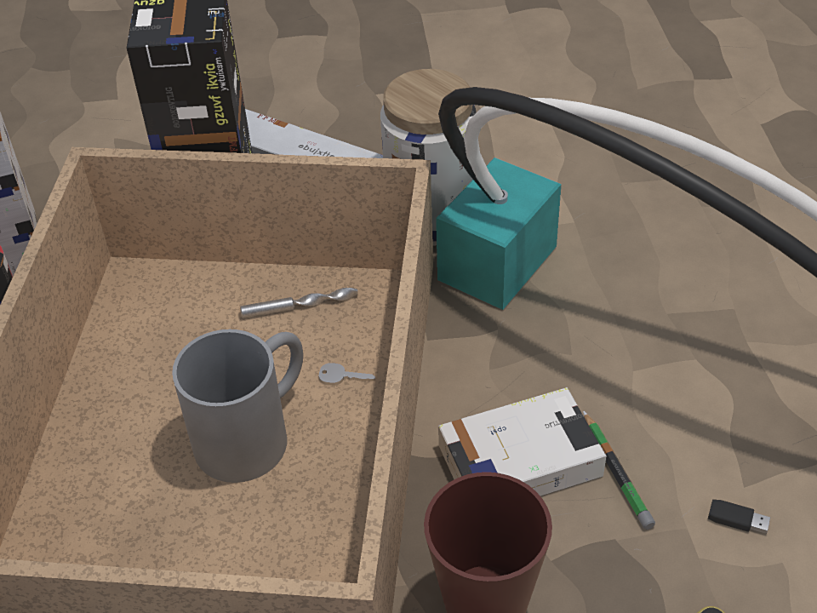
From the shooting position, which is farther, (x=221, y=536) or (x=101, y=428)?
(x=101, y=428)

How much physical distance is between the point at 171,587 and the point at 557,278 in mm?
468

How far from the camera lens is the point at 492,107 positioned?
898 mm

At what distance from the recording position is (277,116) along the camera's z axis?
1217 millimetres

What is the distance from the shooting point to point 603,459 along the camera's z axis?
88.5cm

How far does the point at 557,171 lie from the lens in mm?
1143

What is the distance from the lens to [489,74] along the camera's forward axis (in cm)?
125.3

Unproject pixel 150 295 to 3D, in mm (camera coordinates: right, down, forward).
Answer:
(-224, -10, 1045)

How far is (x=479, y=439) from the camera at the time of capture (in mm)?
896

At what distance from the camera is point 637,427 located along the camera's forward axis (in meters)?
0.932

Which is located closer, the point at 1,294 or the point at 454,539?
the point at 454,539

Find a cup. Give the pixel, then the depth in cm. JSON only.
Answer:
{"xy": [487, 542], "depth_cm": 83.2}

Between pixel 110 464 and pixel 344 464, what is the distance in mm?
180

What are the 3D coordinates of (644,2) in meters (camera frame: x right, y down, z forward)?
(0.262, -0.337, 1.335)

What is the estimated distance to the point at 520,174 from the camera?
1024mm

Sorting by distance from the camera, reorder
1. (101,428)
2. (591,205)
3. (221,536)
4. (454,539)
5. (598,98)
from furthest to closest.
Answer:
(598,98) → (591,205) → (101,428) → (221,536) → (454,539)

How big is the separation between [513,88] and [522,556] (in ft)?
1.884

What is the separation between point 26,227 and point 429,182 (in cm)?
35.1
